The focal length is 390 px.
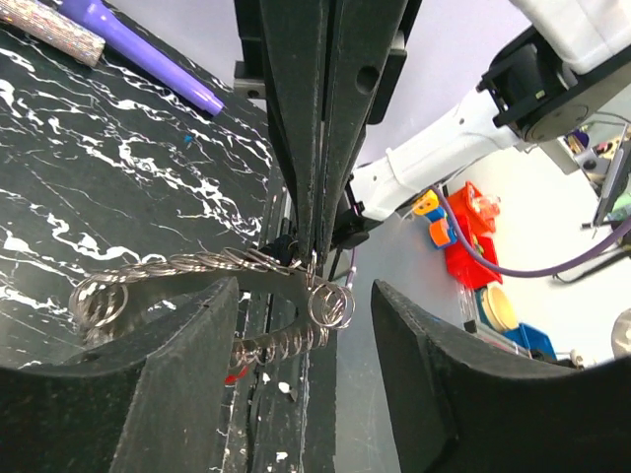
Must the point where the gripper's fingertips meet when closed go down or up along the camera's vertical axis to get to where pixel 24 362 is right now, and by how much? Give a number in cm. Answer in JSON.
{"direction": "down", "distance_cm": 8.5}

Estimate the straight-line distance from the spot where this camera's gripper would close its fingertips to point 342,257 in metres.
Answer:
0.53

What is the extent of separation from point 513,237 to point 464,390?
288.8cm

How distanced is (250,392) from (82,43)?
47.4cm

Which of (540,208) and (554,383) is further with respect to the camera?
(540,208)

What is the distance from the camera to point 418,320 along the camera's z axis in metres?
0.10

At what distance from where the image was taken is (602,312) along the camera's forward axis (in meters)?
2.07

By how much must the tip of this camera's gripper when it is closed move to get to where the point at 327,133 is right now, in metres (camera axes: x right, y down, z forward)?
(0.009, -0.059, 0.001)

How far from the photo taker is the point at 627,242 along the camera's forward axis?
6.886 ft

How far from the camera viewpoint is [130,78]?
1.770 feet

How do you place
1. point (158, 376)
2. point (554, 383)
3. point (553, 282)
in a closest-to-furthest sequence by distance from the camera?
point (554, 383) → point (158, 376) → point (553, 282)

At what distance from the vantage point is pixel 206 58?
658 mm

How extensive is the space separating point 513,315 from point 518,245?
0.69 m

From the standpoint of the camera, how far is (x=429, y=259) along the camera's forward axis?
2.915 ft

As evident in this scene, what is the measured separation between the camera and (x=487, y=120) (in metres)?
0.40

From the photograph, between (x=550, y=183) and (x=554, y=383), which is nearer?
(x=554, y=383)

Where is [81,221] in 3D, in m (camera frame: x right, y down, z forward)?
(-0.240, -0.020, 0.406)

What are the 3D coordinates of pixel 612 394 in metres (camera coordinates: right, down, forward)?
(0.029, 0.015, 0.036)

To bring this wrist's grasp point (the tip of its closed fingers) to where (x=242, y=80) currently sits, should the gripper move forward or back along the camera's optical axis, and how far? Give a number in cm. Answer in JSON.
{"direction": "forward", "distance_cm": 4.1}

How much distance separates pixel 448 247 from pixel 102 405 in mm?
967

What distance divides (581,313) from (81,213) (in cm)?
251.1

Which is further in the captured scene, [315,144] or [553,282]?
[553,282]

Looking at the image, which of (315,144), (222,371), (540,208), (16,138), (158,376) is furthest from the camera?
(540,208)

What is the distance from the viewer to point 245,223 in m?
0.56

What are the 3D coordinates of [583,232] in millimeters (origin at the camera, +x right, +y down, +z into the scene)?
(1666, -46, 2313)

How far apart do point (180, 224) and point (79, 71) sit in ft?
0.78

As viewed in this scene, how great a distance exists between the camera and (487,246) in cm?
100.4
